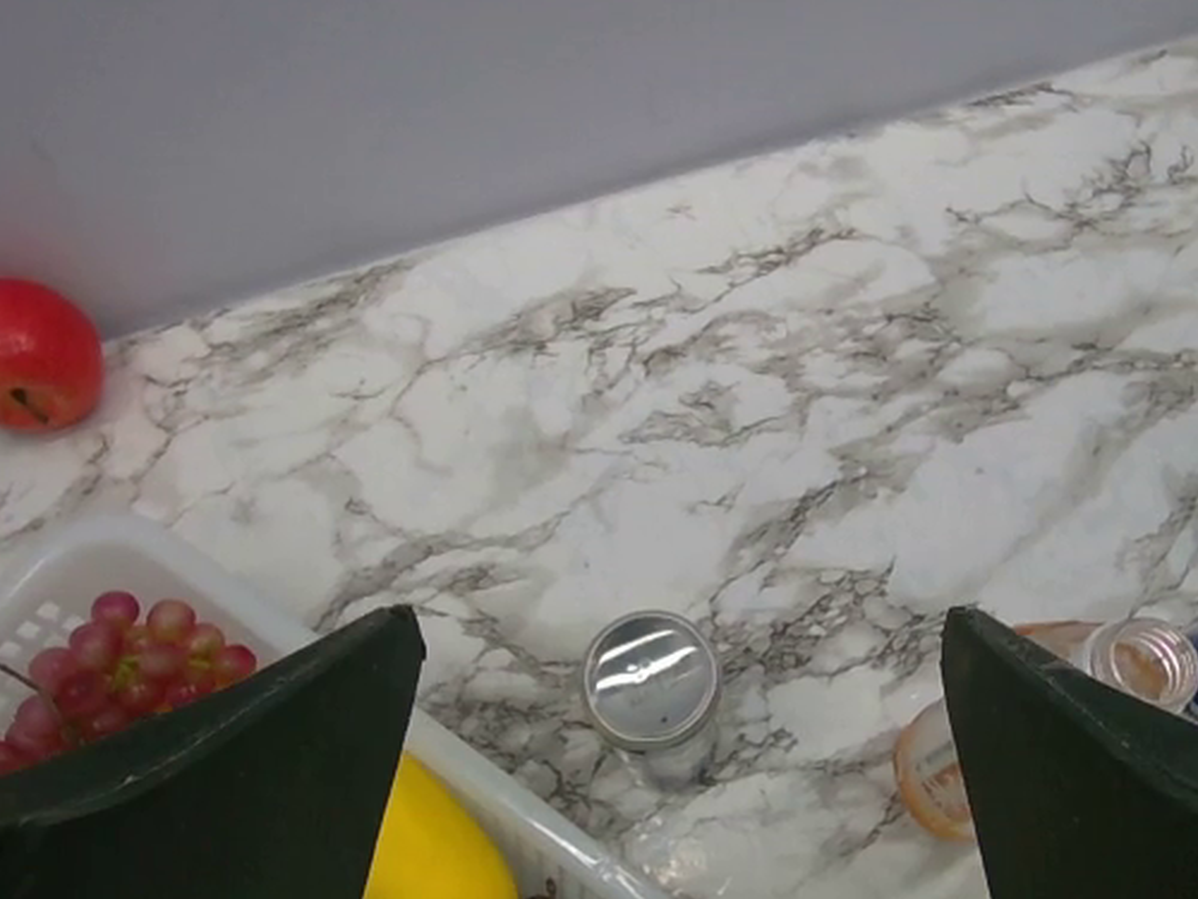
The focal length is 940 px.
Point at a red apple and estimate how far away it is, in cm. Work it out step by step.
Position in the image: (20, 353)
Endpoints: (23, 279), (23, 432)
Span in the image = 432 − 279 = 153 px
Actual span ≈ 8.2 cm
Distance from the camera = focal length × actual span / span in the image = 940 × 8.2 / 153 = 50.4 cm
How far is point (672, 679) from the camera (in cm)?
33.2
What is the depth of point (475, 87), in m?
0.494
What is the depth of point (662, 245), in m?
0.579
